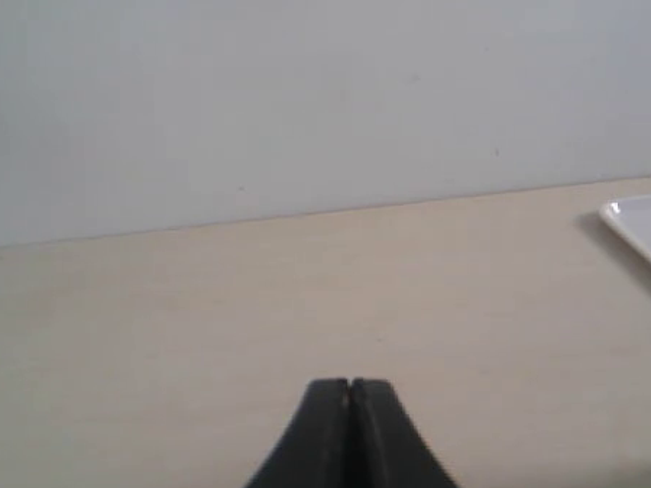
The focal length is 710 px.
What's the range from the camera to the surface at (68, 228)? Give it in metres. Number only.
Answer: 0.681
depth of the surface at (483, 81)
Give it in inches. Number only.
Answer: 26.6
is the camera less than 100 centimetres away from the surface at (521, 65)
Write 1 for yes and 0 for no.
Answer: 1
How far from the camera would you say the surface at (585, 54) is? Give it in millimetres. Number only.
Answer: 675
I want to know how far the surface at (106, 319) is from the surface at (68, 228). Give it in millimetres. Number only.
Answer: 163
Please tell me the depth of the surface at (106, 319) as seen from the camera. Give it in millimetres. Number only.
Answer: 555
